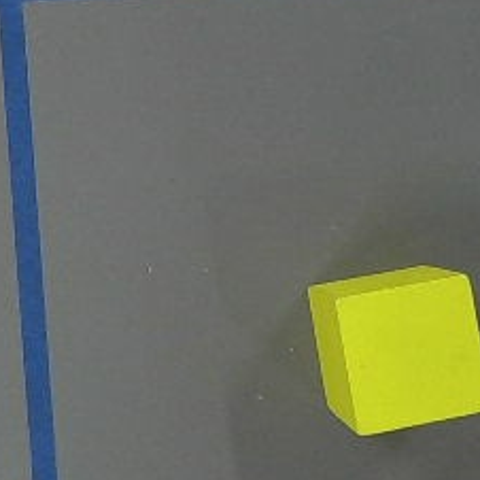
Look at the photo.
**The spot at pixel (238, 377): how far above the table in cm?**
0.0 cm

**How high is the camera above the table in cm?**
39.9 cm

